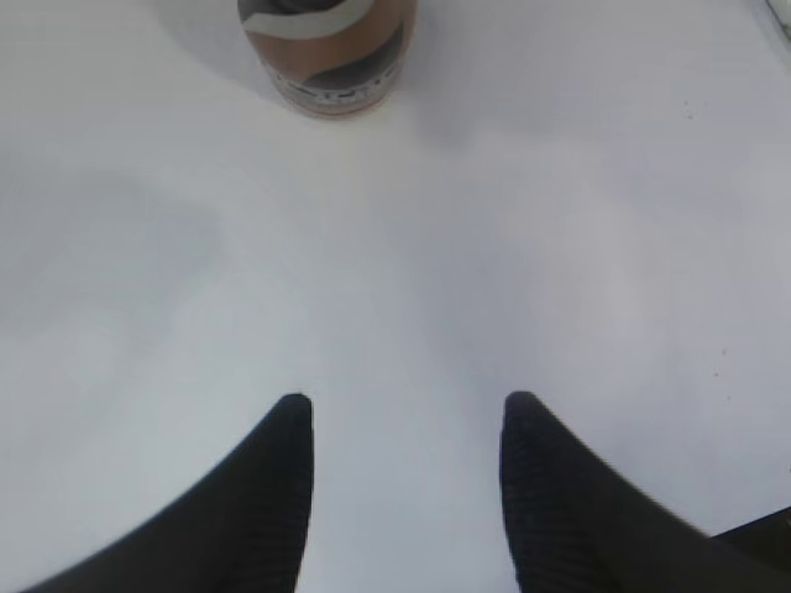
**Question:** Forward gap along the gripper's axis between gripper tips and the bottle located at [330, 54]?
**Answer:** It's 97 mm.

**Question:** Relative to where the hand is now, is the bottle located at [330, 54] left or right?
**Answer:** left

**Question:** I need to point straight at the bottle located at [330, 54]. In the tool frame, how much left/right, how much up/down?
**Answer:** Shift 23 mm left and 69 mm up.

